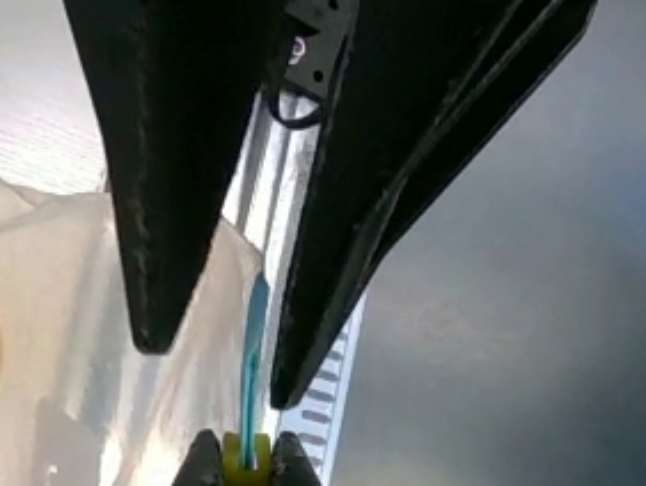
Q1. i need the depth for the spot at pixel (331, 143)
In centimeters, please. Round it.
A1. 11 centimeters

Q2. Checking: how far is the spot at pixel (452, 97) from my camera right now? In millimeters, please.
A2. 102 millimeters

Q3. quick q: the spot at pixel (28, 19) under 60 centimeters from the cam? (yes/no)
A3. yes

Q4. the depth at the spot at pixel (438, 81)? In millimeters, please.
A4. 100 millimeters

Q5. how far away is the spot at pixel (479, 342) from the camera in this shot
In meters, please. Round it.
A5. 0.53 meters

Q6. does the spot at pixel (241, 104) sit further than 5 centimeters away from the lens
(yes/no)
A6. yes

